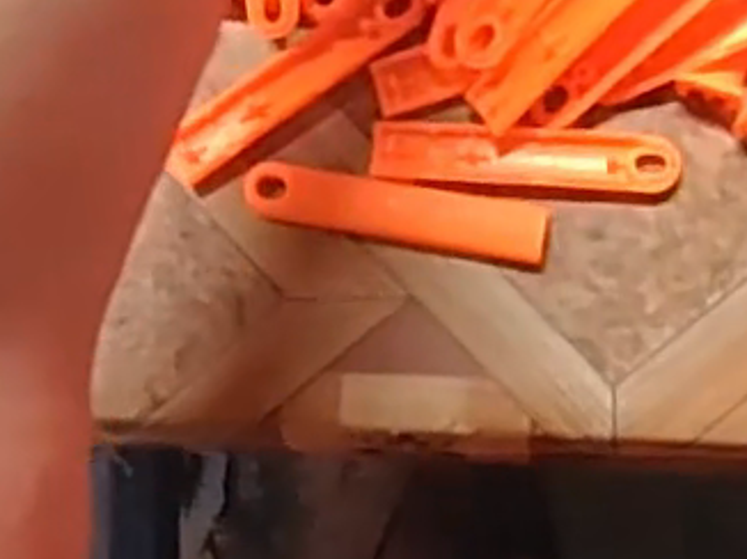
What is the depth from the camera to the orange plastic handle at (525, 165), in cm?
33.6
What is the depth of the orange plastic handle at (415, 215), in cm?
33.7
